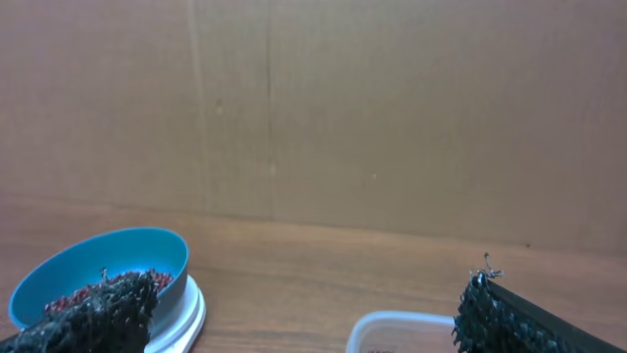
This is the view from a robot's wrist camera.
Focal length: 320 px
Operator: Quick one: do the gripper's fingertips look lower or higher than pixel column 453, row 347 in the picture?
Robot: Higher.
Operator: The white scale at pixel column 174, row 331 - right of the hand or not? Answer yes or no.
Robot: No.
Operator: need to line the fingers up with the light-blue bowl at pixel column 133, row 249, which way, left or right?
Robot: left
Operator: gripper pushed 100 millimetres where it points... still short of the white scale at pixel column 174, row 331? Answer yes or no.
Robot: Yes.
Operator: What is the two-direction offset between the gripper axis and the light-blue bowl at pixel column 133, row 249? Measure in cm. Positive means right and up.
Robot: -24.1, -19.6
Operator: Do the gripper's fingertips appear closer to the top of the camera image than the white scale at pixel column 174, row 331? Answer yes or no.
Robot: Yes.
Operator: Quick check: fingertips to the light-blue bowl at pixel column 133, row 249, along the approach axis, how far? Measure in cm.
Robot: 27.2
